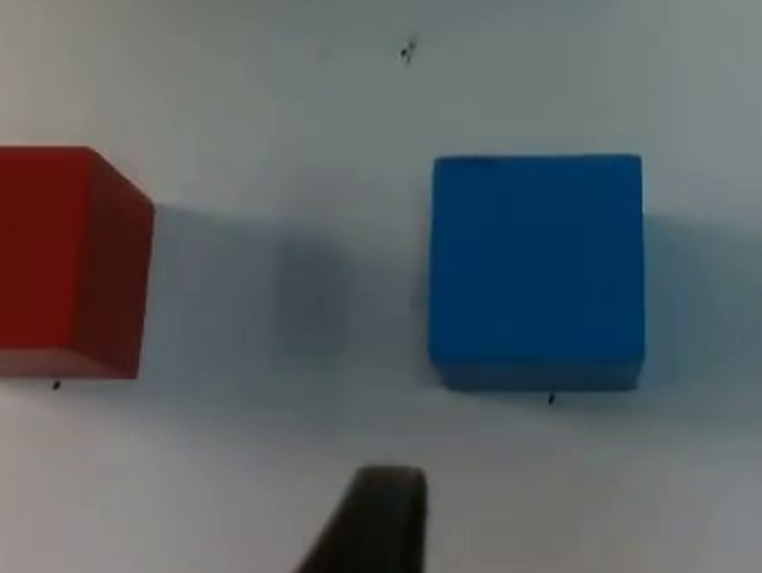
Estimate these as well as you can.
Q1. How distant is the red cube seen at 11,266 from the blue cube seen at 534,236? Measure in m.
A1. It comes to 0.125 m.

Q2. Depth estimate for the blue cube seen at 534,236, please. Measure in m.
A2. I'd estimate 0.312 m.

Q3. What's the depth to the red cube seen at 11,266? Measure in m.
A3. It's 0.318 m away.

Q4. Set the gripper width for the blue cube seen at 534,236: how wide is it? Measure in m.
A4. My estimate is 0.050 m.

